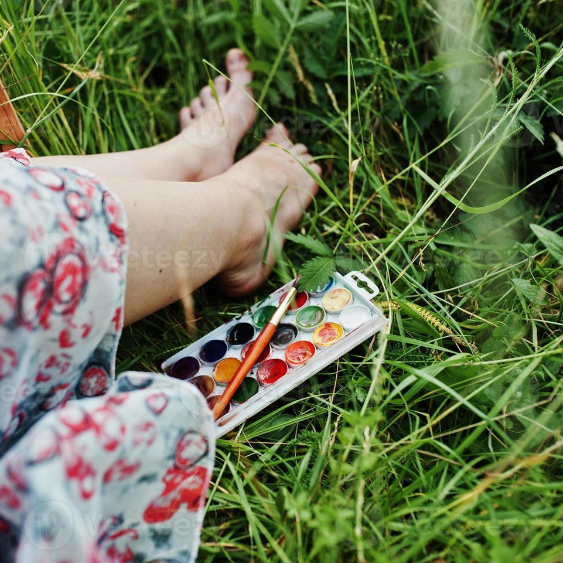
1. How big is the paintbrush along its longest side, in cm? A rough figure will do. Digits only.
15
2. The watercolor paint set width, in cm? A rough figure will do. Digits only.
8
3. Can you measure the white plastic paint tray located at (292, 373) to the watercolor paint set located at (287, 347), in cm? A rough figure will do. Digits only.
4
